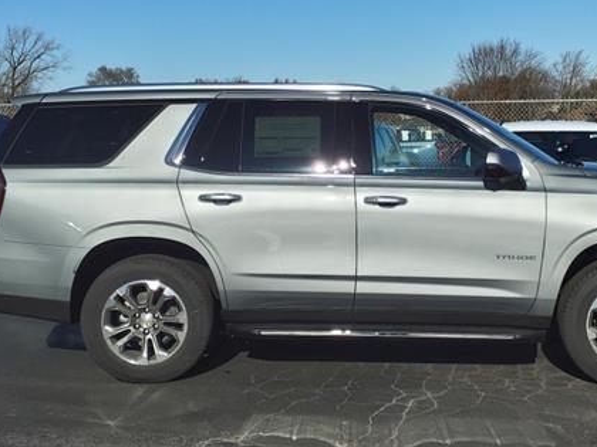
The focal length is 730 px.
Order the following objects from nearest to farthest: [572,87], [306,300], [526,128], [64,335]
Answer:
[306,300]
[64,335]
[526,128]
[572,87]

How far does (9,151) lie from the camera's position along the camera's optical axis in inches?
198

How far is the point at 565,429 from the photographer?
391 centimetres

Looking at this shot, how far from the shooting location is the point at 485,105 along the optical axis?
17.5 metres

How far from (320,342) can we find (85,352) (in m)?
1.76

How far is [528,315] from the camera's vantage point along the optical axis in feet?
14.6

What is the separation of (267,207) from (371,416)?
141 centimetres

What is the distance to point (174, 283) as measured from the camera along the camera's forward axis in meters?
4.73

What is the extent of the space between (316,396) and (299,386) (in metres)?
0.21

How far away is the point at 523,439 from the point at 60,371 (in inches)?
126

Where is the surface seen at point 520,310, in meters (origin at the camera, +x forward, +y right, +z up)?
(4.43, 1.38, -0.54)

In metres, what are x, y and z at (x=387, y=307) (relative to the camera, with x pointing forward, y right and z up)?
(4.54, 0.56, -0.53)

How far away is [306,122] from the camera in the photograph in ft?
15.4

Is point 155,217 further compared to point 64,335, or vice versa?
point 64,335

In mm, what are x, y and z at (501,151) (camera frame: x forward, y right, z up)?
(4275, 1208, 433)

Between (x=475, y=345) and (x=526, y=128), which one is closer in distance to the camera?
(x=475, y=345)

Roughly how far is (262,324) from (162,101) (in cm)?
160

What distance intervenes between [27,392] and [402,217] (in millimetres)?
2670

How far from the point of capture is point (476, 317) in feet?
14.8

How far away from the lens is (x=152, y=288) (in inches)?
187

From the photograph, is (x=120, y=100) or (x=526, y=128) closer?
(x=120, y=100)

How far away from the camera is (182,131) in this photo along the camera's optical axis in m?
4.79

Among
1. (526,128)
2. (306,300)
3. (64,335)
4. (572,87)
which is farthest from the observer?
(572,87)
